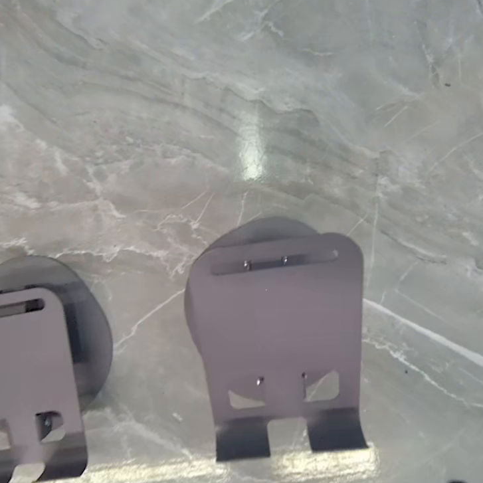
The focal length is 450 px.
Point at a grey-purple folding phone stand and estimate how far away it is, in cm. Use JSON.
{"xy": [275, 282], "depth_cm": 15.4}
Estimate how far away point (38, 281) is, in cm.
23.6
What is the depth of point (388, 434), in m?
0.229
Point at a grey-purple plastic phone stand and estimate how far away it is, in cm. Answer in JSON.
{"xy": [27, 325], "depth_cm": 21.5}
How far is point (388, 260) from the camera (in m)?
0.230
